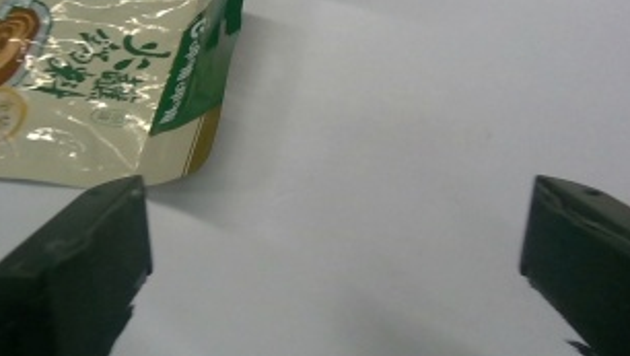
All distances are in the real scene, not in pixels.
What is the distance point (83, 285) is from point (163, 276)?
0.313ft

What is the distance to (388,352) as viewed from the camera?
0.141 m

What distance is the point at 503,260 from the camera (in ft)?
0.508

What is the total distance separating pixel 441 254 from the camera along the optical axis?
0.157 meters

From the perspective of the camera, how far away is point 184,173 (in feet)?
0.518

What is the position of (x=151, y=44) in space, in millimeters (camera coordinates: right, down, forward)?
(-82, -67, 221)

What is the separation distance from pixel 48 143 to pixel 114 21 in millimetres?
76

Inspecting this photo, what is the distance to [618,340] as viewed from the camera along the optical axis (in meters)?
0.072

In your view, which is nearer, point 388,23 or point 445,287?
point 445,287

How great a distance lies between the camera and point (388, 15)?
23.0 cm

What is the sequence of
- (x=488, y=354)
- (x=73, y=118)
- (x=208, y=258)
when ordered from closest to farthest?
(x=488, y=354) → (x=208, y=258) → (x=73, y=118)

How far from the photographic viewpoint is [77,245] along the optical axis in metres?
0.067

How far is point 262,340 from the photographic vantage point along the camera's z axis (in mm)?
145

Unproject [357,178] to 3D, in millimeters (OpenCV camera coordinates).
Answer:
(16, 0, 177)

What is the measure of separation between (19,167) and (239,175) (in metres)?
0.097

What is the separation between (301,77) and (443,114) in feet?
0.218

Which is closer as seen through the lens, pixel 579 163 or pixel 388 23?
pixel 579 163

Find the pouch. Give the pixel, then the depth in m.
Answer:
(79, 81), 0.206 m
